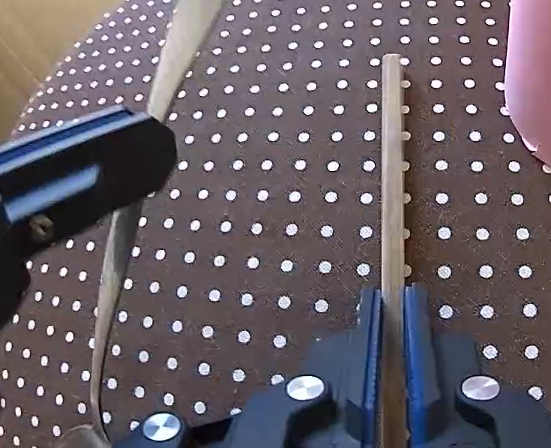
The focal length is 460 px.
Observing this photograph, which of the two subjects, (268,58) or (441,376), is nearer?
(441,376)

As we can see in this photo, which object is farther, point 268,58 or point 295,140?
point 268,58

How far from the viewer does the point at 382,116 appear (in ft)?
0.518

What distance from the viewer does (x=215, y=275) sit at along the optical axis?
0.515ft

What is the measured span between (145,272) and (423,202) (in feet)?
0.335

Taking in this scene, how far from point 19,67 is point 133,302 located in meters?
1.204

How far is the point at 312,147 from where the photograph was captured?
0.544 feet

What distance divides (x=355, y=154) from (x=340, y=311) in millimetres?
55

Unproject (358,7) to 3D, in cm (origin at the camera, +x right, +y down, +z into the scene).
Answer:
(3.4, -9.8, 19.1)

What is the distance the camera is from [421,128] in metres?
0.154

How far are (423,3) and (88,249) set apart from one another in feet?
0.583

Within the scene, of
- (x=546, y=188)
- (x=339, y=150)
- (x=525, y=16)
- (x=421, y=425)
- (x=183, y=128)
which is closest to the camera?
(x=421, y=425)

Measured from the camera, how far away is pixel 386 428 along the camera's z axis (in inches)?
4.30

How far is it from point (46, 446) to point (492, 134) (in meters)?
0.205

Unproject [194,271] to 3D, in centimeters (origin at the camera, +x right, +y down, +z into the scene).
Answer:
(-2.9, 1.6, 16.0)

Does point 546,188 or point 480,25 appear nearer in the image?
point 546,188

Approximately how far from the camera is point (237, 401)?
136 millimetres

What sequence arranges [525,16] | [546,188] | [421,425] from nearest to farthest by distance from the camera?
[421,425] → [525,16] → [546,188]

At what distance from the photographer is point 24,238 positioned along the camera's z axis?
8.3 centimetres

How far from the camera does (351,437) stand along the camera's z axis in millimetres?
77

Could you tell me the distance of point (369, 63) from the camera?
17.6 centimetres

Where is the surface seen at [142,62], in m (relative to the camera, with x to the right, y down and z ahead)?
(-0.072, -0.079, 0.222)

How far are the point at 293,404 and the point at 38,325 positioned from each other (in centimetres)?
14.1
